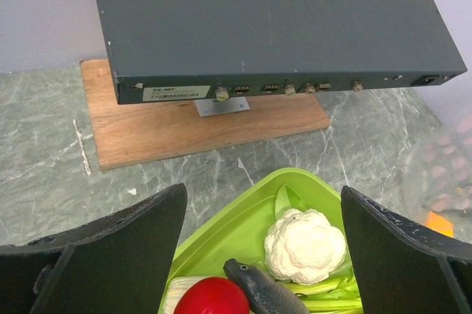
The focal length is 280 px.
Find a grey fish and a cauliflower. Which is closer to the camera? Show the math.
Grey fish: pixel (272, 300), depth: about 32.3 cm
Cauliflower: pixel (305, 244), depth: about 37.4 cm
Compare the depths: 32.3 < 37.4
Closer to the camera: grey fish
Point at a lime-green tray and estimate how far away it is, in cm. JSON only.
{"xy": [229, 237], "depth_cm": 42.7}
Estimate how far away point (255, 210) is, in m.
0.452
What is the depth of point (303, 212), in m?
0.425
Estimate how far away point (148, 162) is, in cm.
45.0
